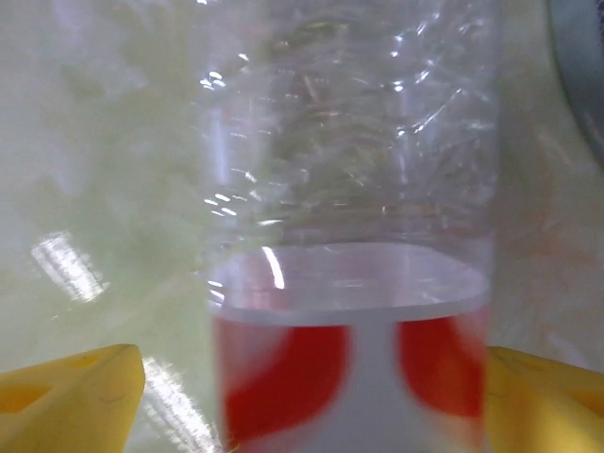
Point <585, 162> sits 13.7 cm from the camera.
The estimated depth of point <328, 130> from the camera is 11.9 cm.
The camera is separated from point <548, 393> by 6.8 cm.
Going straight from point <521, 281> to point <328, 130> covers 9.3 cm.
Measured point to point, point <585, 162> and point <310, 260> are 11.0 cm apart.
From the viewpoint of this photo, point <310, 260> is 12.5 cm away.
Point <300, 47> sits 11.6 cm from the camera.
From point <188, 313> to point <300, 47> it is 9.2 cm.
